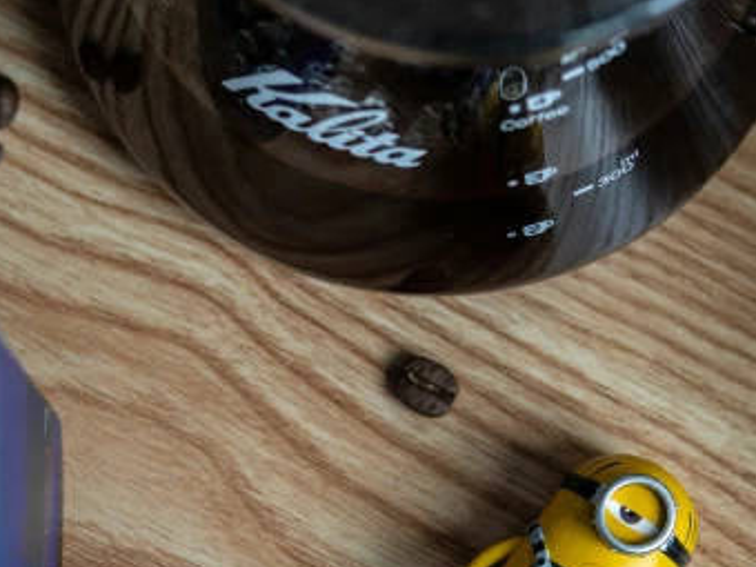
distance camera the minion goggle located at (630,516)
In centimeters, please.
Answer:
31 cm
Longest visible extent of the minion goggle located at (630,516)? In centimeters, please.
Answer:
2 cm
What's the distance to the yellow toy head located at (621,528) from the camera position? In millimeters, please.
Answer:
305 mm
